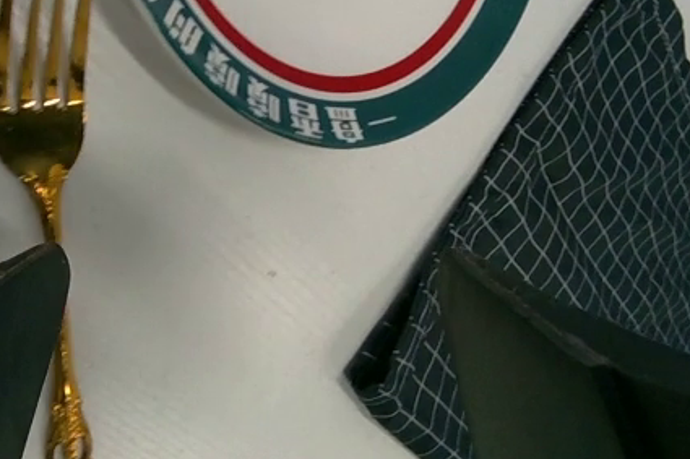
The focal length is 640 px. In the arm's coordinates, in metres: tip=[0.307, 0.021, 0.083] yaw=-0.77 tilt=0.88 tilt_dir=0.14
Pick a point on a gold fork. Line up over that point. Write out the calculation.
Gold fork: at (39, 128)
Where the gripper would land: (129, 200)
Gap right in the image ≈ -0.028 m
Gap up in the image ≈ 0.026 m
Image right, in the arm's axes = (cos(yaw), sin(yaw)) = (cos(-0.77), sin(-0.77)) = (0.718, -0.696)
Image up, in the arm's axes = (-sin(yaw), cos(yaw)) = (0.696, 0.718)
Move = gap right * image right + gap up * image up = -0.028 * (0.718, -0.696) + 0.026 * (0.696, 0.718) = (-0.002, 0.038) m
Target = tip + move = (0.307, 0.021) + (-0.002, 0.038) = (0.305, 0.059) m
Distance to move = sqrt((-0.002)^2 + 0.038^2) = 0.038 m
Lined up before the move (within 0.02 m)? 0.038 >= 0.02, so no
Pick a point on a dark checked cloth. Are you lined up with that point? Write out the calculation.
Dark checked cloth: at (598, 200)
Where the gripper would land: (129, 200)
Gap right in the image ≈ 0.281 m
Gap up in the image ≈ -0.038 m
Image right, in the arm's axes = (cos(yaw), sin(yaw)) = (cos(-0.77), sin(-0.77)) = (0.718, -0.696)
Image up, in the arm's axes = (-sin(yaw), cos(yaw)) = (0.696, 0.718)
Move = gap right * image right + gap up * image up = 0.281 * (0.718, -0.696) + (-0.038) * (0.696, 0.718) = (0.175, -0.223) m
Target = tip + move = (0.307, 0.021) + (0.175, -0.223) = (0.482, -0.202) m
Distance to move = sqrt(0.175^2 + (-0.223)^2) = 0.283 m
Lined up (within 0.02 m)? 0.283 >= 0.02, so no
